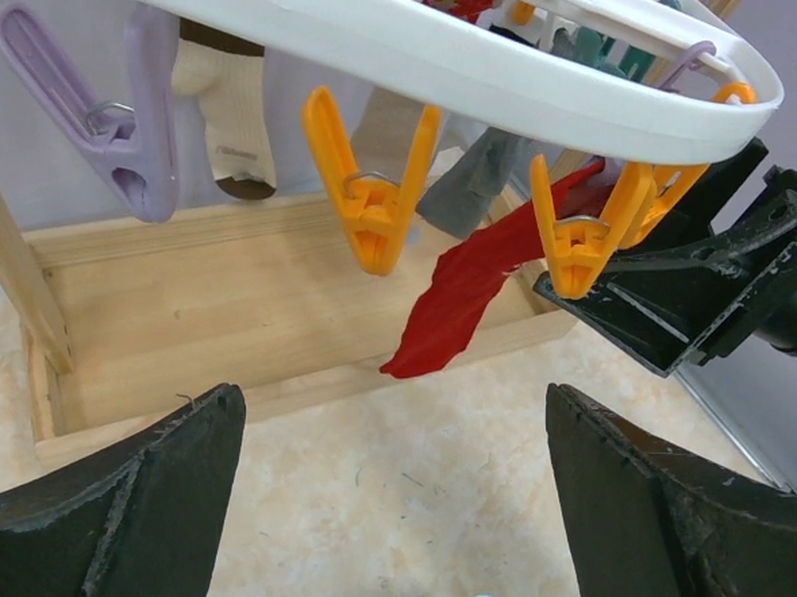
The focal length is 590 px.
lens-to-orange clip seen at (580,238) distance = 19.5 cm.
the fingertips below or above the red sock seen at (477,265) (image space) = Below.
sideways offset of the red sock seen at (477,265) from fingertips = 4.6 cm right.
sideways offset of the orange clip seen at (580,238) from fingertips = 6.3 cm right.
